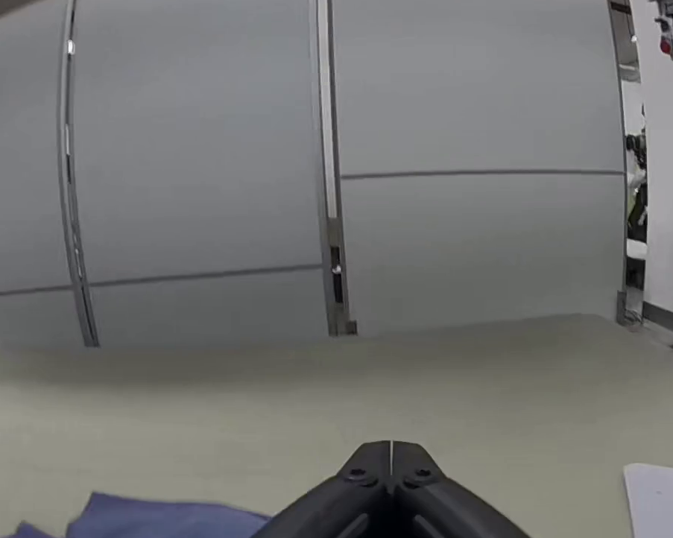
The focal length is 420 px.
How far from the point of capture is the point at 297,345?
1.086 m

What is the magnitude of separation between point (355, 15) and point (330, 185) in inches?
24.54

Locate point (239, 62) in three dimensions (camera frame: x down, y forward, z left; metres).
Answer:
(-0.722, 1.372, 0.357)

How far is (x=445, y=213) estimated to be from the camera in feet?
4.780

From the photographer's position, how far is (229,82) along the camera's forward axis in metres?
1.383

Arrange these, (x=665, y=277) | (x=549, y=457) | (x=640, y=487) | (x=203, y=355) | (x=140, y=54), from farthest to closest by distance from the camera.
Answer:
(x=665, y=277), (x=140, y=54), (x=203, y=355), (x=549, y=457), (x=640, y=487)

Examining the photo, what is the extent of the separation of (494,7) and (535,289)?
111.0 centimetres

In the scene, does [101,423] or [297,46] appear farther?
[297,46]

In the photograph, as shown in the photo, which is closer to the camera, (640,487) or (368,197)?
(640,487)

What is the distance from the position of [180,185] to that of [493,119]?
1.144 meters

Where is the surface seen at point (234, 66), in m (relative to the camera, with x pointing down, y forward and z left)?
(-0.709, 1.374, 0.375)

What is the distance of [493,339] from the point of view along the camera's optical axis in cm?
99.5

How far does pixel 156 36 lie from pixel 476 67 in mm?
1186

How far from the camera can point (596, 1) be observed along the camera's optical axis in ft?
4.354

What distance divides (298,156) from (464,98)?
0.625 meters

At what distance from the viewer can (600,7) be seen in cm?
133.1

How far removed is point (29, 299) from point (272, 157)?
3.874 ft

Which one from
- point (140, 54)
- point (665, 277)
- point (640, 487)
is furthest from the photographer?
point (665, 277)

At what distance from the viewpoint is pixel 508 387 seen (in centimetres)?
73.5

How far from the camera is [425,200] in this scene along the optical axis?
144.7 centimetres

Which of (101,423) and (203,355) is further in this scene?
(203,355)

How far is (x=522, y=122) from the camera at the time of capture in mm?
1408

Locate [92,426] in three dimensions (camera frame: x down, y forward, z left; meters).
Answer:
(0.291, 0.692, 0.469)
